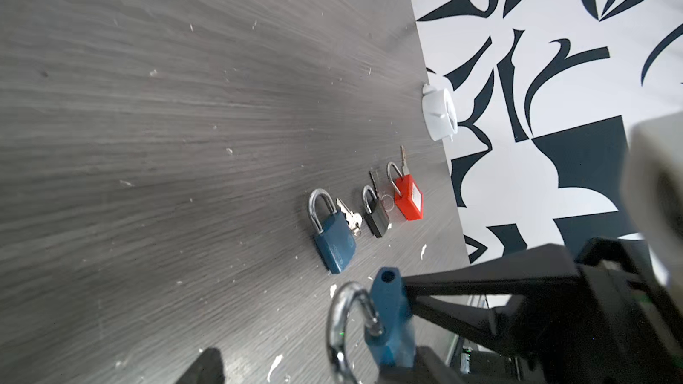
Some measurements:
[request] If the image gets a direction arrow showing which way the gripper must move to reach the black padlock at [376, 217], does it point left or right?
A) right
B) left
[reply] A
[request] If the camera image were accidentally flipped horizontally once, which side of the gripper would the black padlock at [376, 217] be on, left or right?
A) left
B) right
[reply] A
